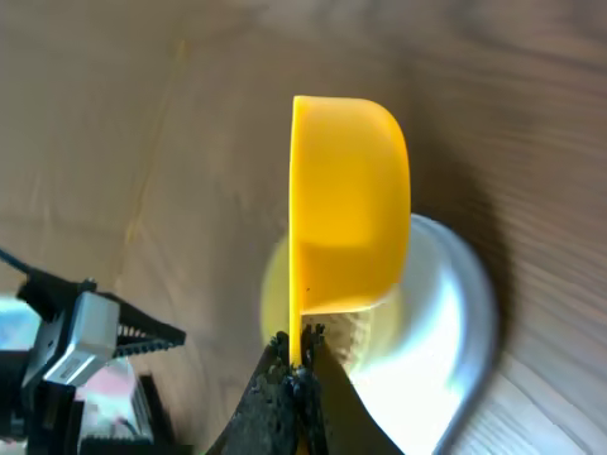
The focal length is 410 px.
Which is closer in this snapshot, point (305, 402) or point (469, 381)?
point (305, 402)

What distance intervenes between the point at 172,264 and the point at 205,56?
395 mm

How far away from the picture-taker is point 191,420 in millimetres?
582

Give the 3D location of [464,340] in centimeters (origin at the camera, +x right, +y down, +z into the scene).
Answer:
(9.6, 6.8, 24.9)

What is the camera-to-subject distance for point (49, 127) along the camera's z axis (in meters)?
0.820

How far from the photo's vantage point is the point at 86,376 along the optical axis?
0.790ft

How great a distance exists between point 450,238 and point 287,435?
0.792ft

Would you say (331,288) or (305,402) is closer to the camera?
(305,402)

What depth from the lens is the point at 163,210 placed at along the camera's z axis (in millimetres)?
819

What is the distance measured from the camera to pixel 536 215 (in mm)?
257

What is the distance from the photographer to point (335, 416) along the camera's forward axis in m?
0.064

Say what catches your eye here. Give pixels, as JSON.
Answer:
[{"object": "scoop", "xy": [347, 207]}]

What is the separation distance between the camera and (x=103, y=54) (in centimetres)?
81.8

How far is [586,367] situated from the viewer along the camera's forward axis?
0.739 ft

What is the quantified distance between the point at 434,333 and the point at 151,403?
59.1 cm

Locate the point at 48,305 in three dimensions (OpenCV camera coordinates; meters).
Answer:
(-0.157, 0.048, 0.245)

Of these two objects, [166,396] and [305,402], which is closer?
[305,402]

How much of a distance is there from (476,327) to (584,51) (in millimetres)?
178
